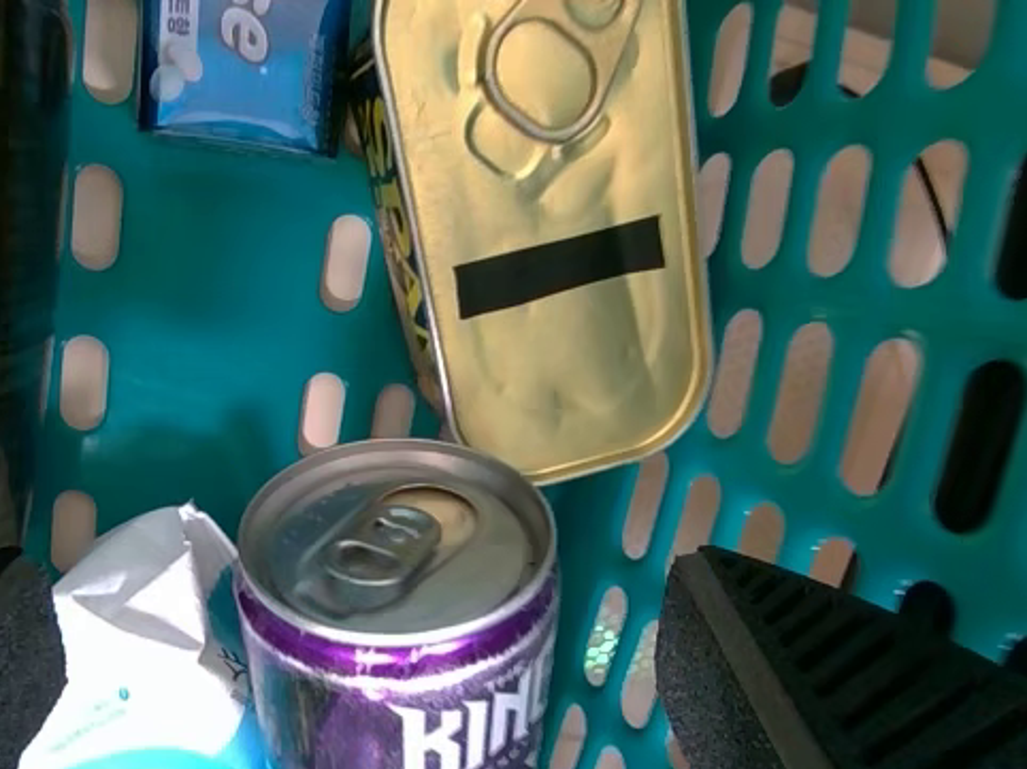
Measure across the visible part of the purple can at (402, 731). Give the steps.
Physical span ≈ 4.9 cm
Edges: (265, 731), (540, 731)
Span in pixels = 540 − 265 = 275 px
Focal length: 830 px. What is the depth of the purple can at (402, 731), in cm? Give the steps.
Depth = focal length × physical span / span in pixels = 830 × 4.9 / 275 = 14.8 cm
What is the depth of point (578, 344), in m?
0.16
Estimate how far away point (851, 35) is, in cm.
14.8
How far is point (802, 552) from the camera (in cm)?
14.8
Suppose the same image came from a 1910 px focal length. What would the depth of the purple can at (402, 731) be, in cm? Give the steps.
Depth = focal length × physical span / span in pixels = 1910 × 4.9 / 275 = 34.0 cm
